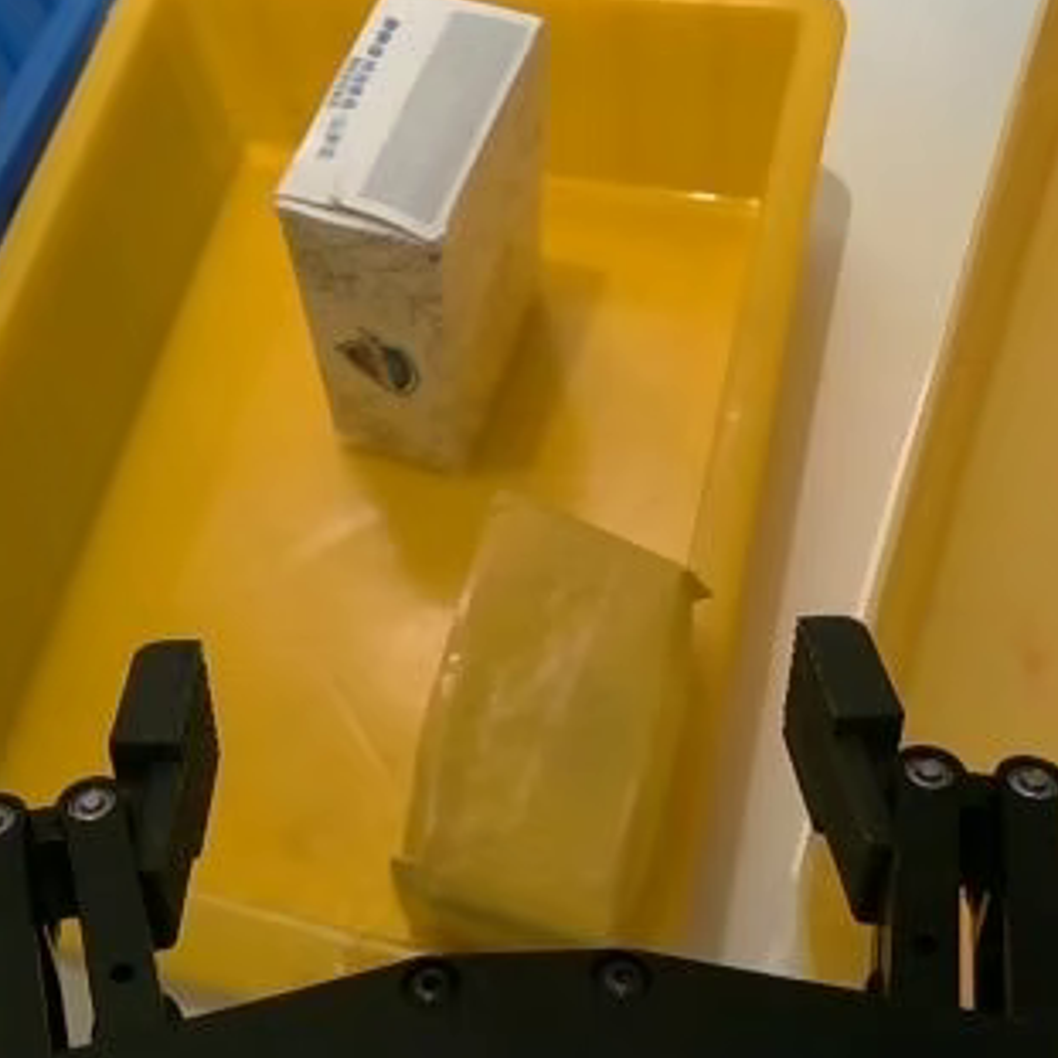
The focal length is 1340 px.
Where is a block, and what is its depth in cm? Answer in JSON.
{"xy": [549, 716], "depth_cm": 20.5}
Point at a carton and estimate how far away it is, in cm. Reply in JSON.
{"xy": [413, 239], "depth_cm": 25.7}
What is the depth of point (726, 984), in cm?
11.8
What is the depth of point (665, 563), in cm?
21.6
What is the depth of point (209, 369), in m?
0.372
